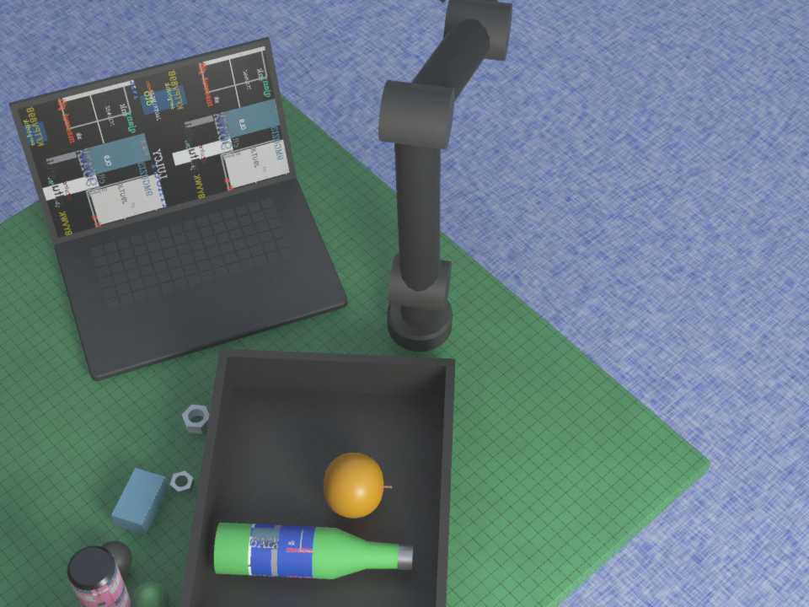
the block seen at (x=140, y=501) distance to camera:
5.6 ft
sensor-to-nut seen at (x=179, y=478) distance:
5.7 ft
distance camera to the laptop seen at (x=176, y=207):
6.5 ft
